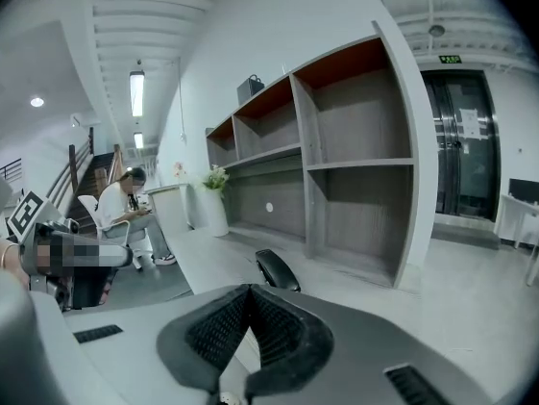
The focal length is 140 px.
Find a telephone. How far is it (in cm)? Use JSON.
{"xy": [277, 269], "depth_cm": 29.7}
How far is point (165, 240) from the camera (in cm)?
137.4
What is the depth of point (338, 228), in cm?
44.7
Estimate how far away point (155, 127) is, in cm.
272.2
